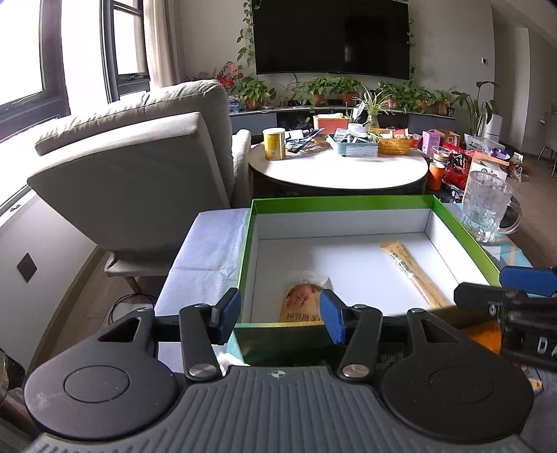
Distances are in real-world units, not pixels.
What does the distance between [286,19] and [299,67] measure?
52.4 centimetres

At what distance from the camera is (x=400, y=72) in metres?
2.128

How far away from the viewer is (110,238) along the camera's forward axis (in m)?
0.775

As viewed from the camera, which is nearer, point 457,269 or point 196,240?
point 457,269

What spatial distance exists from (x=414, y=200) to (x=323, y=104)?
87.63 inches

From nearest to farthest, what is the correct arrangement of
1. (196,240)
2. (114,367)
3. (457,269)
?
1. (114,367)
2. (457,269)
3. (196,240)

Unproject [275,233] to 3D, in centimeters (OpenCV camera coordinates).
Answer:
(-0.4, -0.1, 38.4)

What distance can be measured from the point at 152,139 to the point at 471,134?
11.241ft

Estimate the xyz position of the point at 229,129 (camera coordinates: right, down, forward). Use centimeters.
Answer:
(-12.7, -27.6, 64.8)

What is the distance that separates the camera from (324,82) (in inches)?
83.81

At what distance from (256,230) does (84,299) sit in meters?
1.125

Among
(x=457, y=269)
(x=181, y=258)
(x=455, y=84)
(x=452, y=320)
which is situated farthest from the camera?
(x=455, y=84)

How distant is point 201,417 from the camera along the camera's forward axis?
0.041 m

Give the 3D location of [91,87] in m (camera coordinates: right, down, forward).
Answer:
(-1.208, -0.946, 1.161)

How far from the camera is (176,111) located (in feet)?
1.711

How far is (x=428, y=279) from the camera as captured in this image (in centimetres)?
29.3

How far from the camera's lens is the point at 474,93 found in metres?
2.177

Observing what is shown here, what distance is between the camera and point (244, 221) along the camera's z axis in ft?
1.444

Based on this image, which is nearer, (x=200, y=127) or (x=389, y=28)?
(x=200, y=127)

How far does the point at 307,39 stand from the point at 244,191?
6.728 feet

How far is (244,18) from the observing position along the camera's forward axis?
181.6 centimetres

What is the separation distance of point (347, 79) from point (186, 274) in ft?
8.228

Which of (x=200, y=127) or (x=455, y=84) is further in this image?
(x=455, y=84)
